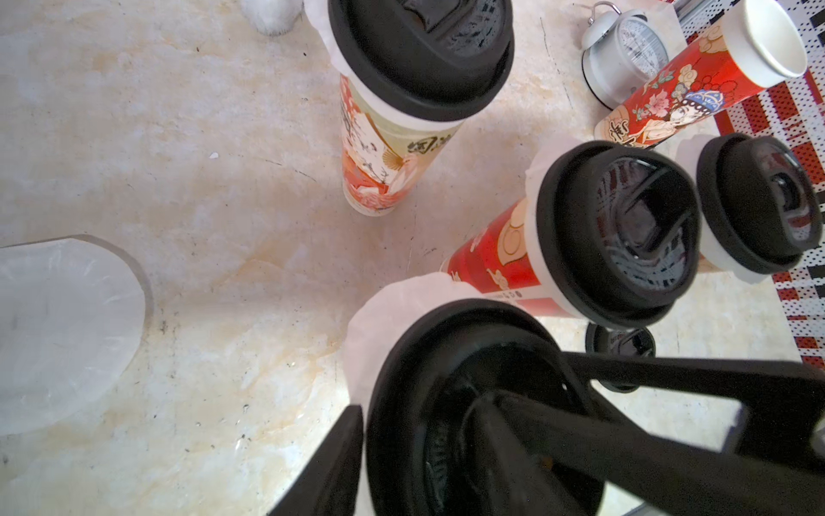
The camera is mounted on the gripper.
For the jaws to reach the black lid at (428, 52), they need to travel 0.4 cm to the right, 10.3 cm up and 7.0 cm forward.
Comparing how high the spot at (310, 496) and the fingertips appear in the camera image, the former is lower.
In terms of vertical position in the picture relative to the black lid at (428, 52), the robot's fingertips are further down.
